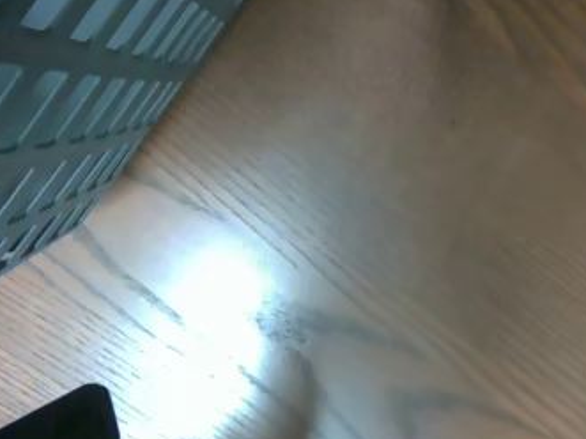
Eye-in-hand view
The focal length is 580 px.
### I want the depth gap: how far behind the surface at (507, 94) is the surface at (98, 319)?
5.3 cm

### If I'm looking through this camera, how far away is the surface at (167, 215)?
36.4 cm

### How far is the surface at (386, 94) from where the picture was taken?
33.6 cm

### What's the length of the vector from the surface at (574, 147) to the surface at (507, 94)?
5.3 cm

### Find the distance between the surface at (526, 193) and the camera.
33.4 cm

